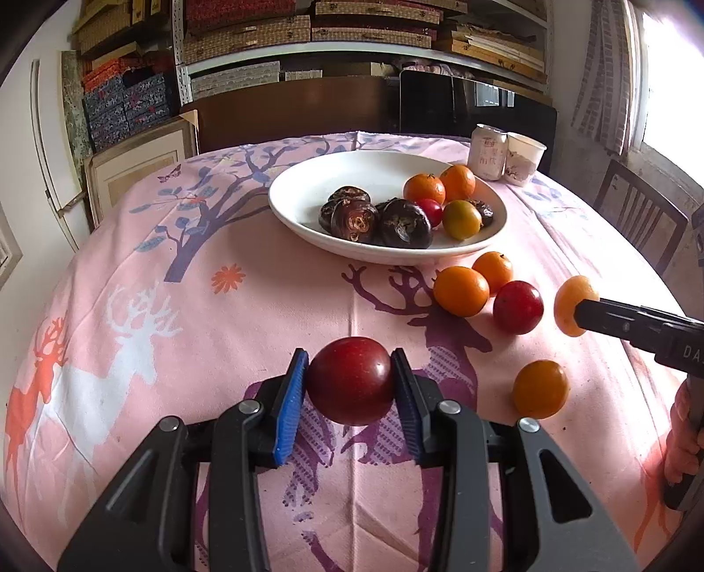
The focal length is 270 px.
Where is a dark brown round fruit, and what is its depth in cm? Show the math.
Pixel: (353, 221)
Endpoints: (332, 215), (376, 225)
Size in the image = √((376 - 332)² + (225 - 215)²) = 45 px
Physical size ≈ 3.6 cm
Depth = focal length × physical size / size in the image = 270 × 3.6 / 45 = 21.6 cm
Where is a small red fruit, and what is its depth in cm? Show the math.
Pixel: (431, 207)
Endpoints: (424, 198), (440, 223)
Size in the image = √((440 - 424)² + (223 - 198)²) = 30 px
Physical size ≈ 2.8 cm
Depth = focal length × physical size / size in the image = 270 × 2.8 / 30 = 25.2 cm
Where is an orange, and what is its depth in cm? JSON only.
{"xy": [460, 288], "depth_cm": 17.2}
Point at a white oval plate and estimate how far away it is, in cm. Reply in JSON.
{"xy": [302, 189], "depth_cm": 30.1}
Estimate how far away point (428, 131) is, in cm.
100.6
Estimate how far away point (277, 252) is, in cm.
24.0
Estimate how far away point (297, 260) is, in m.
0.232
